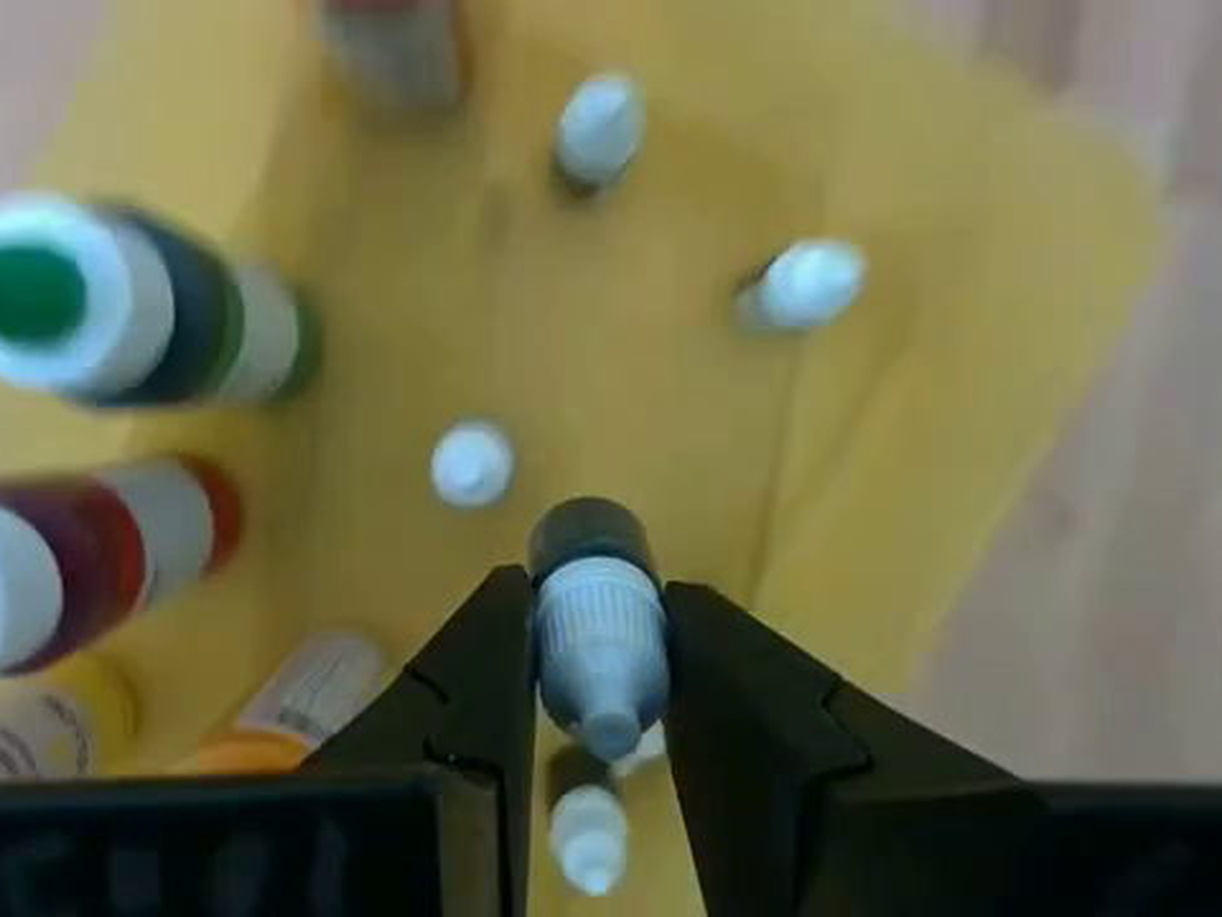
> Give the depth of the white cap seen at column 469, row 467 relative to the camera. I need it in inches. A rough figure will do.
7 in.
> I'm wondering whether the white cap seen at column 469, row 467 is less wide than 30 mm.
yes
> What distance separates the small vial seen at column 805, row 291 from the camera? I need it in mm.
I'd say 173 mm.
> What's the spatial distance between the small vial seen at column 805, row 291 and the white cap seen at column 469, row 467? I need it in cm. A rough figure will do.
Close to 8 cm.
